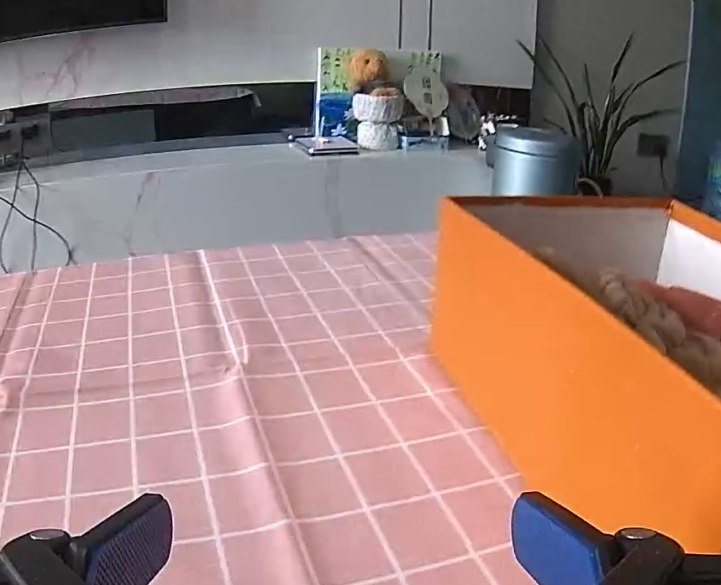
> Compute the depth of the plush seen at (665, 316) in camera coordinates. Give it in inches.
The plush seen at (665, 316) sits about 13.2 inches away.
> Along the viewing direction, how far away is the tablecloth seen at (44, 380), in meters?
0.398 meters.
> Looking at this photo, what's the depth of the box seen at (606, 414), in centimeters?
I'd estimate 24.7 centimeters.
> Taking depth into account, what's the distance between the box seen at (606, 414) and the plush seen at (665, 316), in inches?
Approximately 4.8 inches.
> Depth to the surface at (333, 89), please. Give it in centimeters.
Around 178.1 centimeters.
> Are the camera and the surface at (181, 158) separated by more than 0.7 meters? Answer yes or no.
Yes
